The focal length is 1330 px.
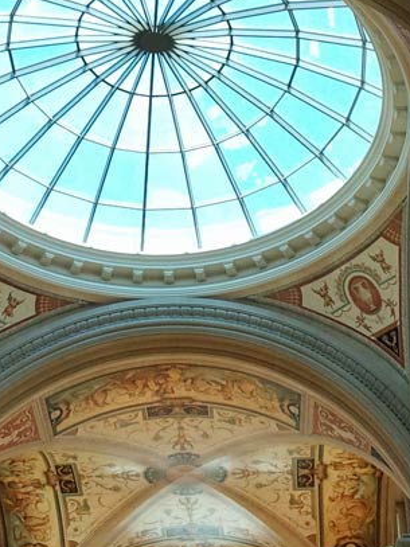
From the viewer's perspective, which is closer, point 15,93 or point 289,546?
point 15,93

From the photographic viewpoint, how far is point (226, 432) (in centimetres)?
1870

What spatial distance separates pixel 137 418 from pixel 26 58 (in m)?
5.19

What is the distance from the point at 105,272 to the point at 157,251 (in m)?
1.00

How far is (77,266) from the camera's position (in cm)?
1708

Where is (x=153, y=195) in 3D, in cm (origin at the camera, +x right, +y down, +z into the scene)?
(-70, -107, 1827)

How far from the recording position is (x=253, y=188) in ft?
58.9

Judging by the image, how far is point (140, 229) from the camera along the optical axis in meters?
18.2

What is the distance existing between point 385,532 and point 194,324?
207 inches

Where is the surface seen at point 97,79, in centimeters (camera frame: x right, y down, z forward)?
(-142, -254, 1736)

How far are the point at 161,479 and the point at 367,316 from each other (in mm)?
5032

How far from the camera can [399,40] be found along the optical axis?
1430cm

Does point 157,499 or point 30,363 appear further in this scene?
point 157,499

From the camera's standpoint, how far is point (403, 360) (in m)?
16.0

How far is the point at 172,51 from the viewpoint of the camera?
1696cm

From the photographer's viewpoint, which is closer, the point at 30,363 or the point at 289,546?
the point at 30,363

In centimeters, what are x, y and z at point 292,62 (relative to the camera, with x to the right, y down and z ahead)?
(112, -270, 1690)

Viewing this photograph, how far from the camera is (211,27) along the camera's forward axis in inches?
651

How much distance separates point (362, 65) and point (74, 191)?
4.33m

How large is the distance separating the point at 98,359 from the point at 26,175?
9.07ft

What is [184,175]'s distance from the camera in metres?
18.2
